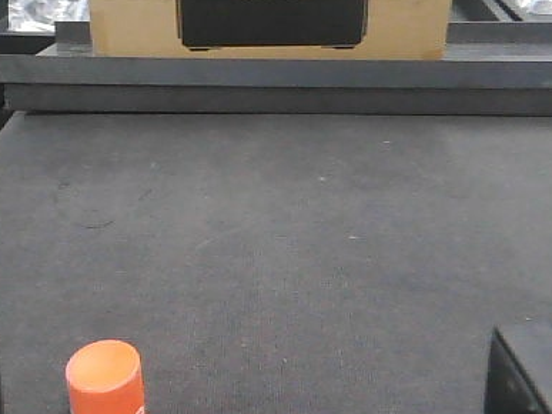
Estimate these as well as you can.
(1) Say the depth of the orange cylinder near x=106, y=409. In cm, please. Just the number.
Solution: 42.4
(2) Tell me the distance from the viewpoint to the surface at x=380, y=390. In cm, please. Just the number.
Solution: 53.3
(3) What is the distance between the camera and the surface at x=338, y=410? In cm, please. Just the number.
Solution: 51.5
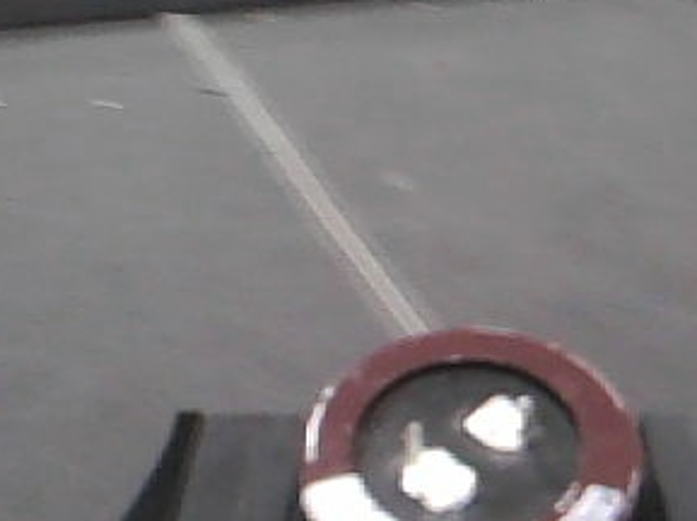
(4) Say the depth of the surface at x=613, y=256. In cm, please. Just the number.
Solution: 84.2
(5) Tell me the distance from the viewpoint to the surface at x=92, y=49. In cm, please. Just the number.
Solution: 117.2
(6) What is the distance between the camera and the surface at x=177, y=336? In cm, please. Just the number.
Solution: 75.6
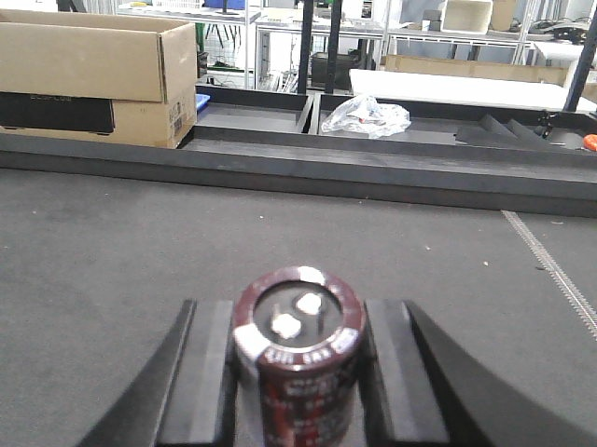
(7) Say the depth of the surface at x=532, y=173. In cm, please. Just the number.
Solution: 111.5
(8) Tell me the distance from the viewpoint to the cylindrical capacitor near x=301, y=368. In cm, please. Just the number.
Solution: 9.1
(9) What is the distance between the camera and the surface at x=458, y=75? In cm, please. Just the number.
Solution: 322.1
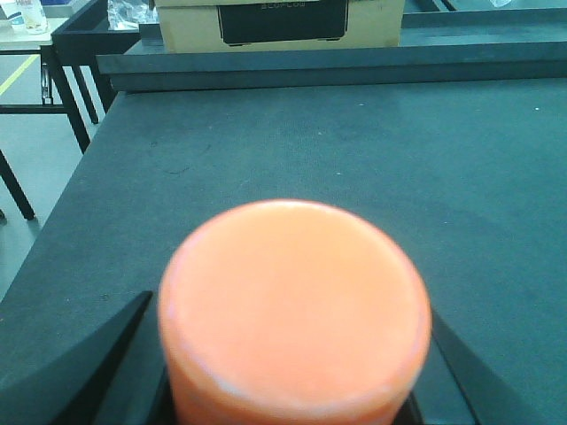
(10) Say the depth of the fat orange cylinder near x=293, y=293. In cm, please. Just the number.
Solution: 7.9
(11) Tell me the distance from the viewpoint to the surface at x=446, y=284. In cm, please. Just the number.
Solution: 51.6
(12) What is the distance between the camera and the surface at x=254, y=145? In cm, please. Just the number.
Solution: 74.8
